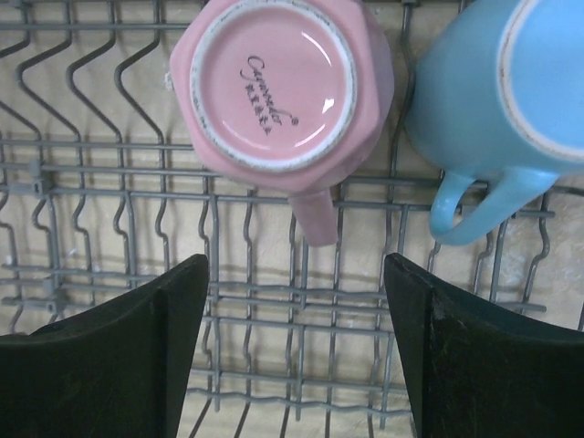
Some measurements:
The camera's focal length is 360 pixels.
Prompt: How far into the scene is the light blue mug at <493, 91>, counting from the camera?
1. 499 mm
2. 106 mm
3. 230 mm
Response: 2

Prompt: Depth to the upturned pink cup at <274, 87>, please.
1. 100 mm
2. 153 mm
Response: 1

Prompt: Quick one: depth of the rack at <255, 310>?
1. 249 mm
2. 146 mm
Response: 1

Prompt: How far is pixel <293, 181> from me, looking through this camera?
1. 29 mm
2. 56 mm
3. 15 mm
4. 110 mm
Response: 4

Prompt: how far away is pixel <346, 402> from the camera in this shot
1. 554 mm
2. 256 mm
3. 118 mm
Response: 2

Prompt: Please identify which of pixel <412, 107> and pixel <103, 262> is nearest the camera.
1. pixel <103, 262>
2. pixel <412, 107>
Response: 2

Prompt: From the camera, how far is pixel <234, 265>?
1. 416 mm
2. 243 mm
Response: 2

